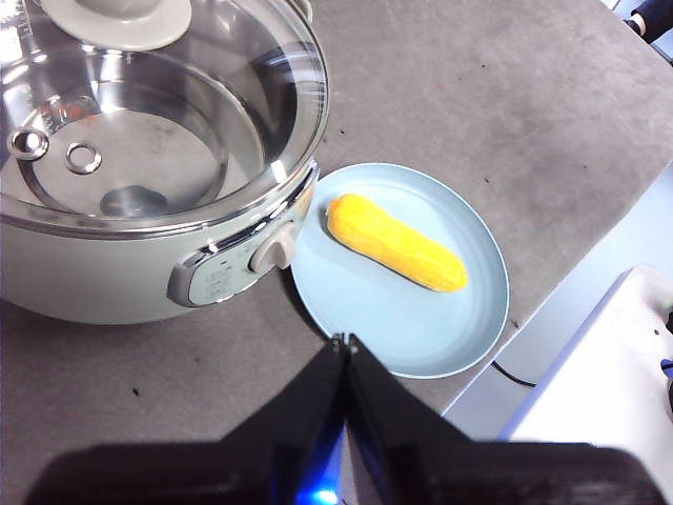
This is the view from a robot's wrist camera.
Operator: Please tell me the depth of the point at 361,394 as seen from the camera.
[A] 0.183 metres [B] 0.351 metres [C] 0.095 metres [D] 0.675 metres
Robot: [C] 0.095 metres
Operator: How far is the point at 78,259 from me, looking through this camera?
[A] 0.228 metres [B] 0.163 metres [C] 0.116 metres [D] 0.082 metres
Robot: [A] 0.228 metres
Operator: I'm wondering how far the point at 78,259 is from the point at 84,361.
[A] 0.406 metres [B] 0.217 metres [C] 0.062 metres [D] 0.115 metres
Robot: [D] 0.115 metres
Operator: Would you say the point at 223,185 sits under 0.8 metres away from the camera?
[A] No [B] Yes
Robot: [B] Yes
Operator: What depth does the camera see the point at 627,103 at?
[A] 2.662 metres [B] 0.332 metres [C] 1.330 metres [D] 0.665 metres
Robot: [D] 0.665 metres
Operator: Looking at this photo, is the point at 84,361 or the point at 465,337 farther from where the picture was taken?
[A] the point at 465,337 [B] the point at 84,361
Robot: [A] the point at 465,337
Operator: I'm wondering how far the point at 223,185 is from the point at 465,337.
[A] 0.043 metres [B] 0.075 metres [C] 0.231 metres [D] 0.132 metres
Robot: [C] 0.231 metres
